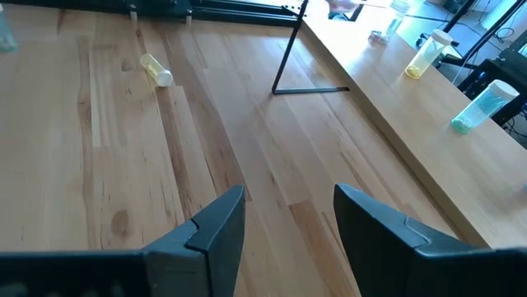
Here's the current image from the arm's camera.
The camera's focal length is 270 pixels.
Cutting a strip off one side of this photo to lose the yellow bottle at (161, 75) but keep the white cap at (441, 37), which side should I cut, left or right? Answer: Left.
If the white cap at (441, 37) were slid straight toward the yellow bottle at (161, 75), would it move left or right across the image? Answer: Left.
